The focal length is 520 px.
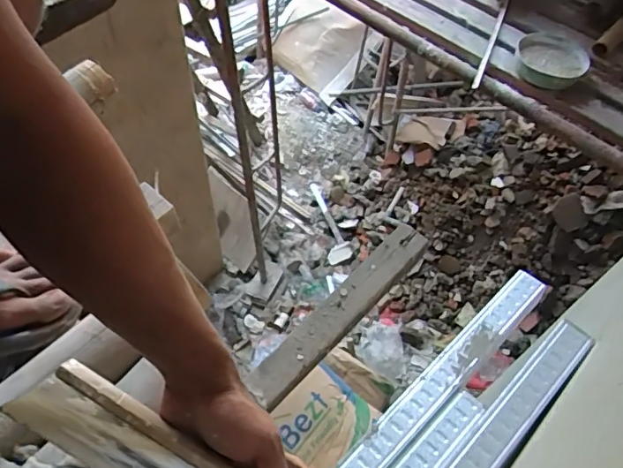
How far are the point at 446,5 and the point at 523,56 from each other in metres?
0.319

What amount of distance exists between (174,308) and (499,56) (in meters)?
1.287

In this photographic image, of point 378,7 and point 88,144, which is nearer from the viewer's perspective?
point 88,144

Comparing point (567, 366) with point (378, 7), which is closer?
point (567, 366)

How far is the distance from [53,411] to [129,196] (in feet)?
0.460

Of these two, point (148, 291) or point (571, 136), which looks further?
point (571, 136)

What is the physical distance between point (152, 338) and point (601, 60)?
4.811 feet

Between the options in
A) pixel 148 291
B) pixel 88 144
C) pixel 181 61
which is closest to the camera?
pixel 88 144

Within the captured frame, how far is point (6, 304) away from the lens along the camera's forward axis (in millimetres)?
520

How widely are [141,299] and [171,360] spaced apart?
0.063 m

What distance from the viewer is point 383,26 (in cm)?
148.3

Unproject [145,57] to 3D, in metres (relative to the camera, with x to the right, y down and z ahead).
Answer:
(-0.552, -0.584, 1.738)

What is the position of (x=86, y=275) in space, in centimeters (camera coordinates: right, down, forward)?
(-13.8, 2.6, 32.2)

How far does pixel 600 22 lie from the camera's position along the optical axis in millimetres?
1460

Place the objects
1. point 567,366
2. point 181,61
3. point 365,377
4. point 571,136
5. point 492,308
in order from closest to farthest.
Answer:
point 567,366, point 492,308, point 571,136, point 181,61, point 365,377

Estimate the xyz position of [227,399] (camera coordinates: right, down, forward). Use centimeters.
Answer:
(-6.2, 12.1, 38.3)

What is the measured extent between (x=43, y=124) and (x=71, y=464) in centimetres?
32.4

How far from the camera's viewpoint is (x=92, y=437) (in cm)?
32.0

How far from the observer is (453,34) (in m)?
1.450

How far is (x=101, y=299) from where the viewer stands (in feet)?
1.104

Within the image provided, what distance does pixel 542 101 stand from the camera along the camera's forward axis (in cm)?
135.4

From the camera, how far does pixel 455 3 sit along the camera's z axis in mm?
1532

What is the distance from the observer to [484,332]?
1.883 feet
